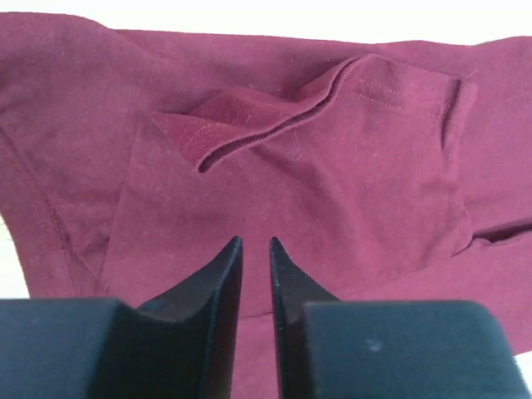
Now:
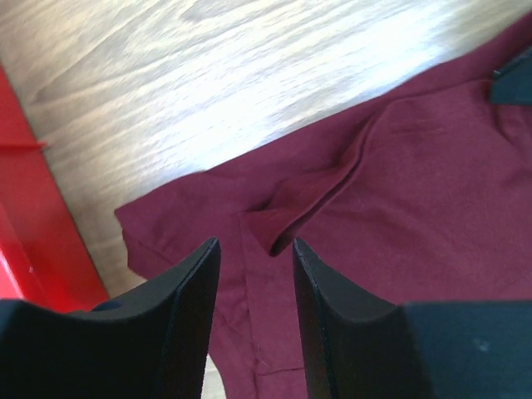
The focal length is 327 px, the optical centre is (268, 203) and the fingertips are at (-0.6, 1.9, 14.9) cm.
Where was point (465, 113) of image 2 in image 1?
[424, 104]
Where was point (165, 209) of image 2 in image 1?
[25, 48]
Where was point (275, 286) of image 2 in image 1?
[157, 217]
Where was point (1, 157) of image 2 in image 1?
out of view
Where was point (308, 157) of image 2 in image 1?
[258, 74]
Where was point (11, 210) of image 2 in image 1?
out of view
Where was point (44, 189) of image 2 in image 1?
out of view
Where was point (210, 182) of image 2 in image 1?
[116, 45]
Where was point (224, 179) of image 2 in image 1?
[138, 52]
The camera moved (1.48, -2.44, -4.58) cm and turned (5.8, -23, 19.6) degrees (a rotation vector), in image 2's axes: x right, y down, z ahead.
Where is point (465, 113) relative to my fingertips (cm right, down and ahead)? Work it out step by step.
Same point in image 1: (424, 104)
Lens distortion: small
Without the rotation = (424, 104) rotated by (-5.8, 23, -19.6) degrees = (565, 30)
Parallax in x = 565 - 465 = 100 px
Pixels from centre = 565 - 268 = 297 px
Depth = (focal length × move right - pixels from centre × move ahead) / parallax = (327 × 1.48 - 297 × (-4.58)) / 100 = (483.96 - (-1360.26)) / 100 = 1844.22 / 100 = 18.4 cm
Right of the camera = (x - centre x) × depth / focal length = (465 - 268) × 18.4 / 327 = 11.1 cm
Down from the camera = (y - centre y) × depth / focal length = (113 - 203) × 18.4 / 327 = -5.1 cm
From the fingertips = (right, down, depth) - fingertips = (11.1, -5.1, 18.4) - (-0.6, 1.9, 14.9) = (11.7, -7.0, 3.5) cm
Between the fingers? no
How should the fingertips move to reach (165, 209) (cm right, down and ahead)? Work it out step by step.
Same point in image 1: (25, 48)
Lens distortion: small
Without the rotation = (25, 48) rotated by (-5.8, 23, -19.6) degrees = (168, 162)
Parallax in y = 162 - 209 = -47 px
Pixels from centre = 162 - 203 = -41 px
Depth = (focal length × move down - pixels from centre × move ahead) / parallax = (327 × (-2.44) - (-41) × (-4.58)) / (-47) = (-797.88 - 187.78) / (-47) = -985.66 / (-47) = 21.0 cm
Right of the camera = (x - centre x) × depth / focal length = (165 - 268) × 21.0 / 327 = -6.6 cm
Down from the camera = (y - centre y) × depth / focal length = (209 - 203) × 21.0 / 327 = 0.4 cm
From the fingertips = (right, down, depth) - fingertips = (-6.6, 0.4, 21.0) - (-0.6, 1.9, 14.9) = (-6.0, -1.5, 6.1) cm
Between the fingers? no
